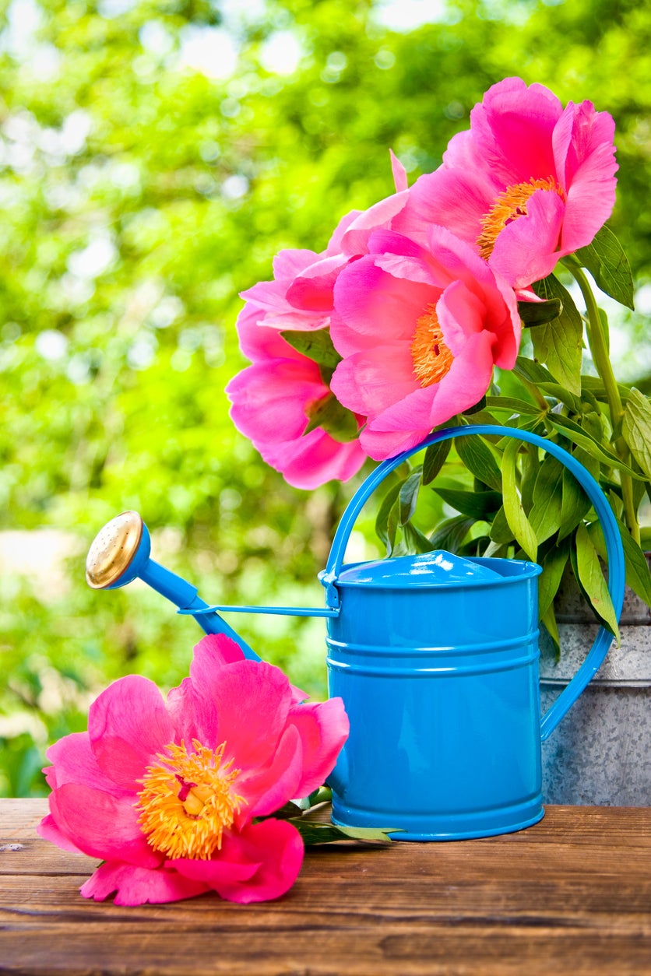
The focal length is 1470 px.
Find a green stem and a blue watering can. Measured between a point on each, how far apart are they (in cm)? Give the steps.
Green stem: at (609, 388), depth ~ 71.4 cm
Blue watering can: at (418, 667), depth ~ 67.2 cm
Offset in the image plane ~ 16.2 cm
Depth offset = 71.4 - 67.2 = 4.2 cm
Straight-line distance = sqrt(offset in the image plane**2 + depth offset**2) = sqrt(16.2**2 + 4.2**2) = 16.7 cm
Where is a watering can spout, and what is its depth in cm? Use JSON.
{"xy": [137, 562], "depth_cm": 66.8}
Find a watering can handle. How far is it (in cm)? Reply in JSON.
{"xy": [596, 503], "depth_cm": 69.7}
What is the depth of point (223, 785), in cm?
62.6
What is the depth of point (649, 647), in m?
0.725
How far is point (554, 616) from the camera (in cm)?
73.4
